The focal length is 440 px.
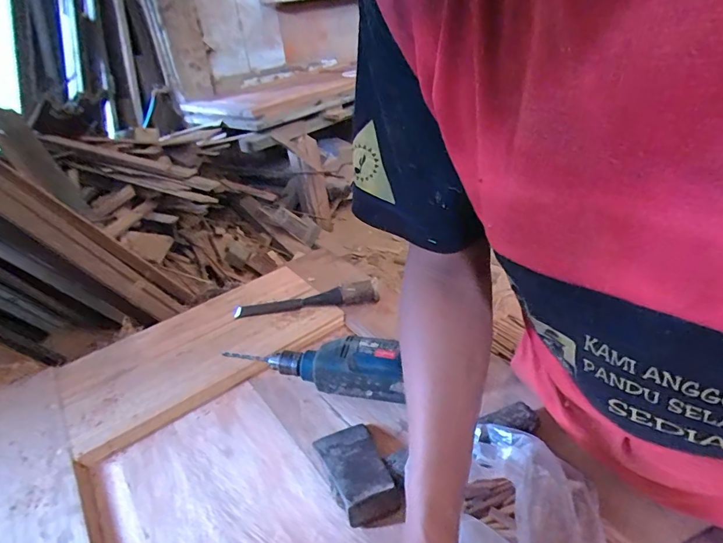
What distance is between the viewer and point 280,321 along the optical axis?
2.424 ft

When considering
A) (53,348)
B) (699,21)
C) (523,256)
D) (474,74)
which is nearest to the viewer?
(699,21)

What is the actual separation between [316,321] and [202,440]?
25.3cm

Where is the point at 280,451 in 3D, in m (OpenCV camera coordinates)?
(-0.097, 0.216, 0.531)

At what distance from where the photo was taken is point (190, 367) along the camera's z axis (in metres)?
0.680

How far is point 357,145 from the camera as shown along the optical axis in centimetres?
36.7

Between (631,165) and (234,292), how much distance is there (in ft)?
2.433

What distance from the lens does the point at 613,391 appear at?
0.893 feet

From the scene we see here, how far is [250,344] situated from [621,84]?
0.629m

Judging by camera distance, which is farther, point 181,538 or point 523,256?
point 181,538

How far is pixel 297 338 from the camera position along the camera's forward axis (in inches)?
27.93

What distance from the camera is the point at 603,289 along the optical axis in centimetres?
23.9

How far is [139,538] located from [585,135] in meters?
0.552

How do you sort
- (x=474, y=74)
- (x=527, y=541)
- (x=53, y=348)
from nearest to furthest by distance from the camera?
(x=474, y=74) < (x=527, y=541) < (x=53, y=348)

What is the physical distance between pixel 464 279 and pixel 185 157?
2.479 metres

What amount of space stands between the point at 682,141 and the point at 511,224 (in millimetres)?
95

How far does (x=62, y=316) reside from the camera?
1.511 m

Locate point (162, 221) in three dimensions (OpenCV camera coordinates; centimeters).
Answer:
(-103.2, -26.1, 229.4)

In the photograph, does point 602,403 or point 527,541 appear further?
point 527,541

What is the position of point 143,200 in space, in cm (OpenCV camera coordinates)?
(-113.0, -36.9, 229.5)

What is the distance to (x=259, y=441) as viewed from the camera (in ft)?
1.802

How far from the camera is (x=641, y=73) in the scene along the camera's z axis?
17.1 cm
